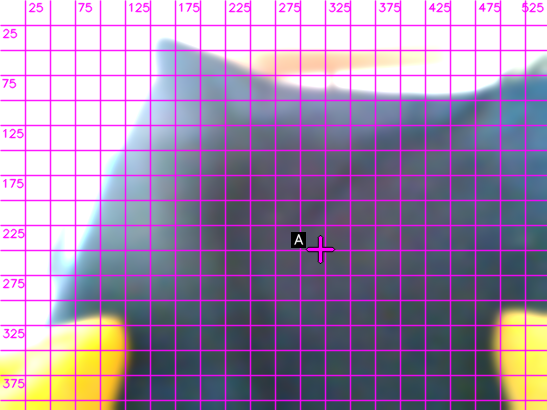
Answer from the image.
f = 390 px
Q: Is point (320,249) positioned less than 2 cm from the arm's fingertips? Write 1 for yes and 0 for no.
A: 0
